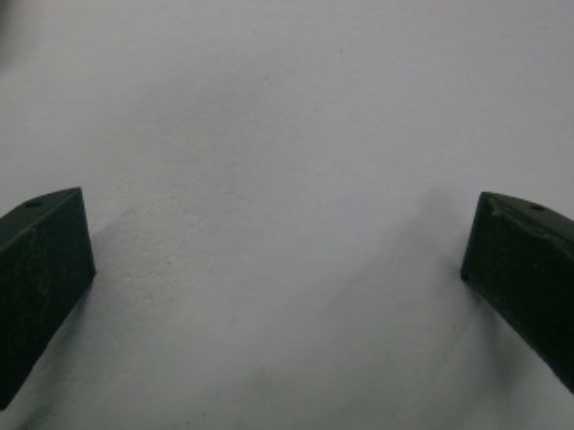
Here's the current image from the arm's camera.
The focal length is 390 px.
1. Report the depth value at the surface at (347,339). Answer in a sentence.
The distance between the lens and the surface at (347,339) is 9 cm.
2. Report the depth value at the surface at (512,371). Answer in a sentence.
The distance between the lens and the surface at (512,371) is 9 cm.
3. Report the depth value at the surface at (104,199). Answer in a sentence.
The distance between the lens and the surface at (104,199) is 10 cm.
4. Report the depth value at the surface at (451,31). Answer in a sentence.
The distance between the lens and the surface at (451,31) is 14 cm.
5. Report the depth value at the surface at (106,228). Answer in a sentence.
The distance between the lens and the surface at (106,228) is 10 cm.
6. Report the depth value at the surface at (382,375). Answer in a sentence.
The distance between the lens and the surface at (382,375) is 9 cm.
